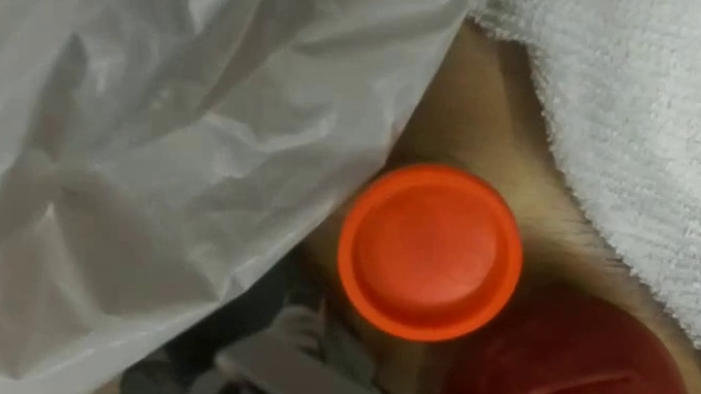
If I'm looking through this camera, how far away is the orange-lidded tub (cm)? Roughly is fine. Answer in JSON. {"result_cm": 21}
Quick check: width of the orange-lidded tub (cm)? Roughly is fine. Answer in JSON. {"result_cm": 5}
